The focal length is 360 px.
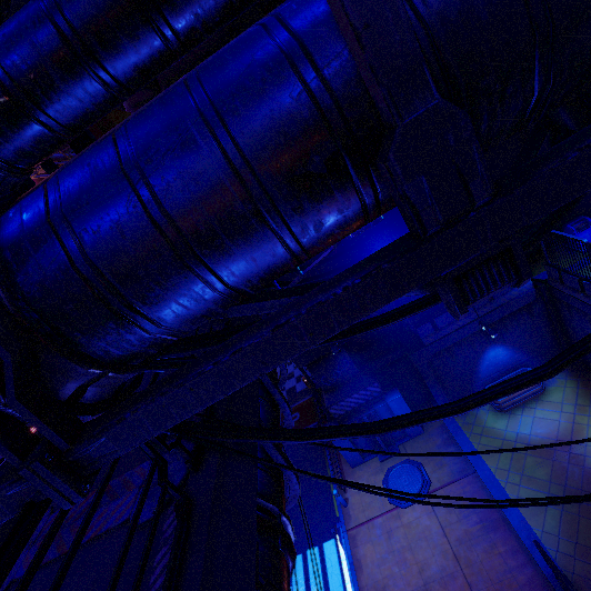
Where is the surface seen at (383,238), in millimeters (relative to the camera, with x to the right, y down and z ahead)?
(3584, -2362, 14507)

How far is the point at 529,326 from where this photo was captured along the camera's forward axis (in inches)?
629

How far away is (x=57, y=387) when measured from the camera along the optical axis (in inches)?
81.9

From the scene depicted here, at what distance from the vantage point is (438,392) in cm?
1684

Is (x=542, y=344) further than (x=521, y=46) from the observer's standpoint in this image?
Yes

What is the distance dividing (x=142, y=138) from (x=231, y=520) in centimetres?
315

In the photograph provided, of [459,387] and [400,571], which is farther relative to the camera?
[459,387]

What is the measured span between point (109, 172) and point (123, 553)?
2.45 metres

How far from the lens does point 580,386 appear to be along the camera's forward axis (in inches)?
607

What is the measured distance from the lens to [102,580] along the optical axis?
10.8ft

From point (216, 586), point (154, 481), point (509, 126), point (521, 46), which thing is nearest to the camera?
point (521, 46)

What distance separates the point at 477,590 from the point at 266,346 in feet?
49.7

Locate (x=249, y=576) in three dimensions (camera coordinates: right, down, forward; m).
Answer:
(-0.39, 2.33, 3.04)

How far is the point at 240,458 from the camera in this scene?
389 cm

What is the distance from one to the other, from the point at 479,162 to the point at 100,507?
507 cm

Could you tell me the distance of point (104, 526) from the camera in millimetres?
3850

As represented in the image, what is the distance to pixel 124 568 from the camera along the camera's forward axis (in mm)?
3250

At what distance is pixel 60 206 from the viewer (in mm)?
1837

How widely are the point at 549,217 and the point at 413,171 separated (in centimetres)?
218

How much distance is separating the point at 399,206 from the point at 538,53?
95cm

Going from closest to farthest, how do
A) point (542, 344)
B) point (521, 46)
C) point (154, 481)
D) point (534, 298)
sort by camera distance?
point (521, 46) → point (154, 481) → point (534, 298) → point (542, 344)

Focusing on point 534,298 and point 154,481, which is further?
point 534,298

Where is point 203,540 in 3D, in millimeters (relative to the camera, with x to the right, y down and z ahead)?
(-722, 1915, 2835)
